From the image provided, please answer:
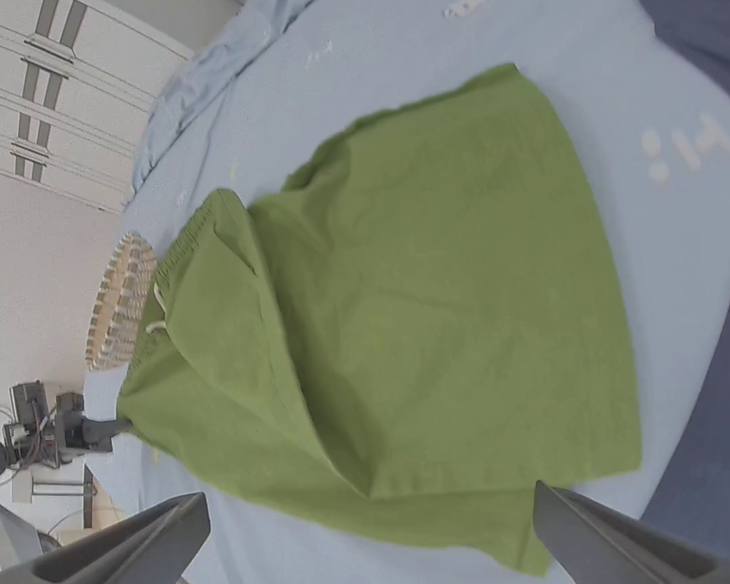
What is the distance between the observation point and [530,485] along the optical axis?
0.452 feet

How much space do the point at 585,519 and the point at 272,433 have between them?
0.232m

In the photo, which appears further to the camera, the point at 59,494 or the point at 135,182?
the point at 59,494

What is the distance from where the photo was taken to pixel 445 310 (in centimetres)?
19.4

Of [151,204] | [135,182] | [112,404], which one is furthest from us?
[135,182]

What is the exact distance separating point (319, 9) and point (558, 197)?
575 millimetres

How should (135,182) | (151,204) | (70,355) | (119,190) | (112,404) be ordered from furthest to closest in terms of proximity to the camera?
(70,355), (119,190), (135,182), (151,204), (112,404)

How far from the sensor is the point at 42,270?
7.679 ft

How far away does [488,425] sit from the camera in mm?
160

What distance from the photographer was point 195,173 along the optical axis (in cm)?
62.8

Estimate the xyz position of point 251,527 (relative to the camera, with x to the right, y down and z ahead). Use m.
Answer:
(-0.099, 0.201, 0.255)

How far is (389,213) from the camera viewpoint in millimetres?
231

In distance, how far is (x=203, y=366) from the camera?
266mm

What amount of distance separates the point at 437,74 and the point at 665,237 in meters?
0.219

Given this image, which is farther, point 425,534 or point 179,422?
point 179,422

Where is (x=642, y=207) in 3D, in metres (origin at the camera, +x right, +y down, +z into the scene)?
(0.136, -0.044, 0.145)

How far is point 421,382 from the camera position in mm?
192

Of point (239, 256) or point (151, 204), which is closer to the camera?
point (239, 256)

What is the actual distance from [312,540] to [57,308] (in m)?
3.448

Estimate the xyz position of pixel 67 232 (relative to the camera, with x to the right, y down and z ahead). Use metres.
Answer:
(-2.348, -0.521, 2.262)

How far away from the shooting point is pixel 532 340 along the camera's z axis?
0.521ft

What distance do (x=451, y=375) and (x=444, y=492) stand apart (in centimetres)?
6.2

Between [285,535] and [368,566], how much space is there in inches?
3.27
